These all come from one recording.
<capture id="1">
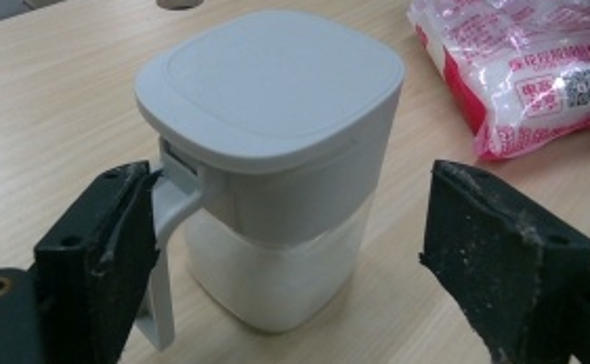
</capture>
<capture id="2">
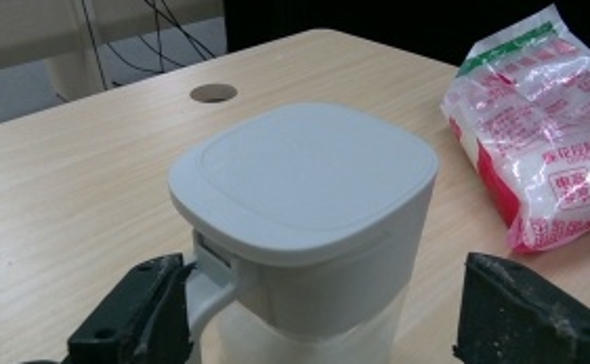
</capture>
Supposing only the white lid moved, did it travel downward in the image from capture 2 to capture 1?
no
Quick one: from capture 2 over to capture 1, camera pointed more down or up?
down
